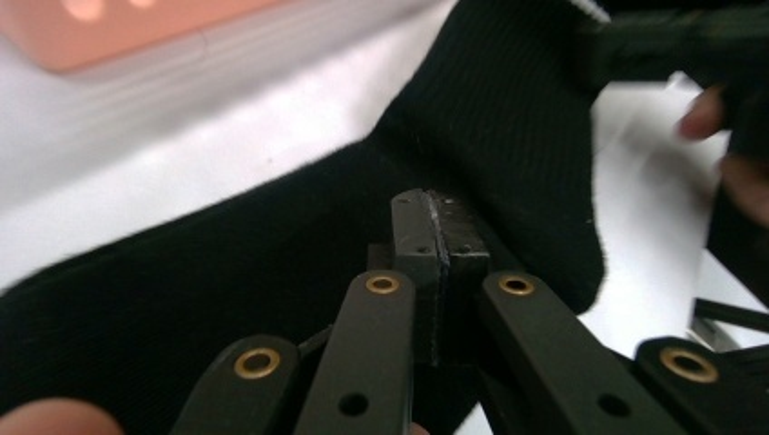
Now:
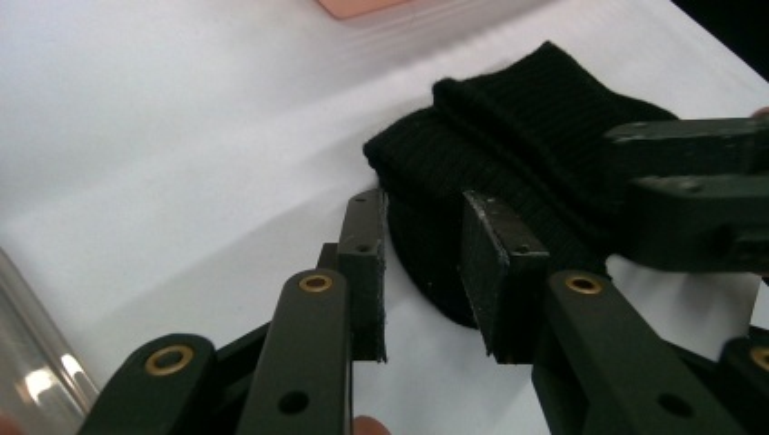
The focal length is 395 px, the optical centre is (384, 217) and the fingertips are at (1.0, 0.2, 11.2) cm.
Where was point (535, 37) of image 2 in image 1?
[402, 58]
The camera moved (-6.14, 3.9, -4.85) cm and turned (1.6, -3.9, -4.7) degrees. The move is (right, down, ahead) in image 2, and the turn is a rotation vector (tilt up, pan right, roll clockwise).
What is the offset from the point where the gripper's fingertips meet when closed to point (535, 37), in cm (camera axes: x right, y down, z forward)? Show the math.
Match in image 1: (402, 58)
Lens distortion: small
With the camera's turn undone = (402, 58) rotated by (-1.6, 3.9, 4.7) degrees = (441, 73)
Parallax in x = 441 − 535 = -94 px
Pixels from centre = 441 − 384 = 57 px
Depth = (focal length × move right − pixels from centre × move ahead) ÷ parallax = (395 × (-6.14) − 57 × (-4.85)) ÷ (-94) = (-2425.3 − (-276.45)) ÷ (-94) = -2148.85 ÷ (-94) = 22.9 cm
Right of the camera ≈ 8.9 cm
Down from the camera ≈ -10.6 cm
Offset = (right, down, depth) − fingertips = (8.9, -10.6, 22.9) − (1.0, 0.2, 11.2) = (7.9, -10.8, 11.7) cm
Between the fingers? no
